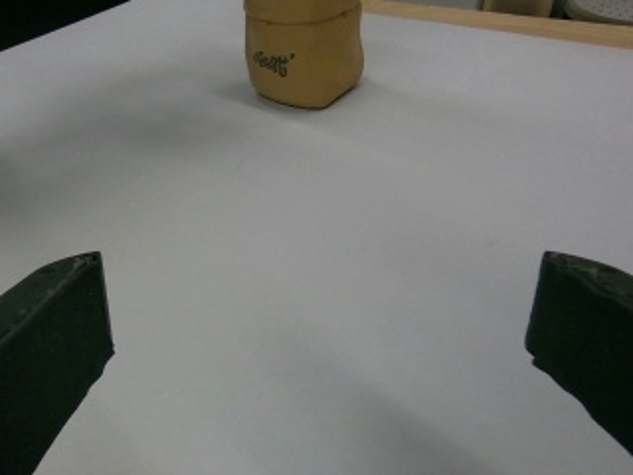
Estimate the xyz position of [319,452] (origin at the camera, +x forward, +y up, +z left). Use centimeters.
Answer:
(13.8, -6.9, -0.1)

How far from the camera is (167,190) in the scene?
9.80 inches

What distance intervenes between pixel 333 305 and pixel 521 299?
7.3 centimetres

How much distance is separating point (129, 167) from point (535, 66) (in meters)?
0.29

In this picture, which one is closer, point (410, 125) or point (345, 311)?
point (345, 311)

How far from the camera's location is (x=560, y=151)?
0.24 metres

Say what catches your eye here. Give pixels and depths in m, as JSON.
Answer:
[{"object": "pot", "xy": [305, 54], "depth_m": 0.272}]

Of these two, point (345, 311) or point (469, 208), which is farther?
point (469, 208)

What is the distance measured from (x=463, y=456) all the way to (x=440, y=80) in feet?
0.83

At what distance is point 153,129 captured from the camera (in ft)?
1.00

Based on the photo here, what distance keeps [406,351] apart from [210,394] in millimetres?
74

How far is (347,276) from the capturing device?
190mm

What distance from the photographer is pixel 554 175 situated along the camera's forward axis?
0.23 m

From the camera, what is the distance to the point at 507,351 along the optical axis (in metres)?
0.16

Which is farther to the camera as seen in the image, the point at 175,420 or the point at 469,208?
the point at 469,208

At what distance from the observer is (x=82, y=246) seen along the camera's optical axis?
8.68 inches

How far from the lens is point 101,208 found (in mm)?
243

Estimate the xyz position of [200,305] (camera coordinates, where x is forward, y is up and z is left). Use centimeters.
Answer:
(18.5, -3.0, 5.1)
